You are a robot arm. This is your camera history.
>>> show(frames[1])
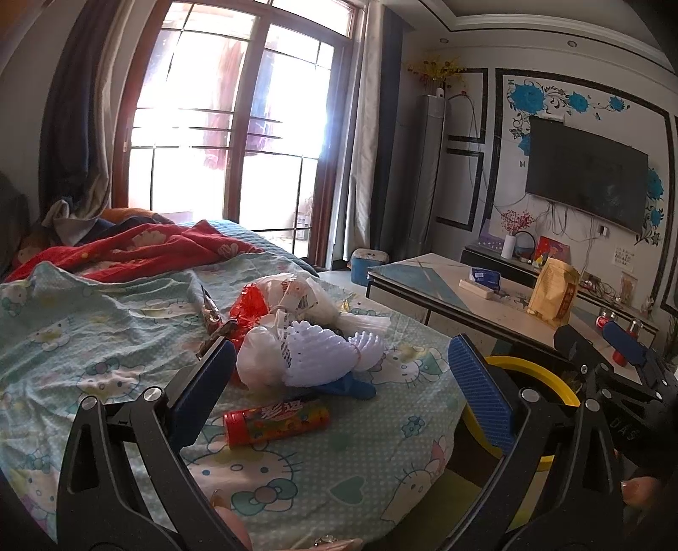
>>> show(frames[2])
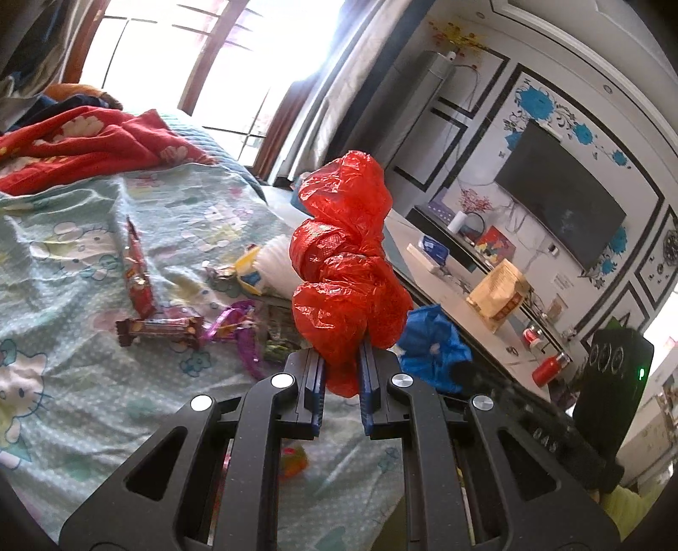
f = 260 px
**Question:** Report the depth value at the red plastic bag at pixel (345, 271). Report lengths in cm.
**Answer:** 11.7 cm

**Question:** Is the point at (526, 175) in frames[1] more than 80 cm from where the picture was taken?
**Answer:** Yes

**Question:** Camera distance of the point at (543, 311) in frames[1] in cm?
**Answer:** 78.6 cm

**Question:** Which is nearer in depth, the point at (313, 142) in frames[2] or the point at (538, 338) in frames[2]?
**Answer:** The point at (538, 338) in frames[2]

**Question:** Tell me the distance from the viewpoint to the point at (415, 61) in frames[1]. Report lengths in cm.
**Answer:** 208.0 cm

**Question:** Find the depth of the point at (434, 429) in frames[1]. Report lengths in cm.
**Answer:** 23.2 cm

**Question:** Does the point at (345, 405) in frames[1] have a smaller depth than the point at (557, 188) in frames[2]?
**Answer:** Yes

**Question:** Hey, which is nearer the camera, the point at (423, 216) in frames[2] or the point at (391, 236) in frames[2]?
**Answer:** The point at (391, 236) in frames[2]

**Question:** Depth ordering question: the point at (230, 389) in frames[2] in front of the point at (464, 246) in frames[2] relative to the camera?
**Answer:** Yes

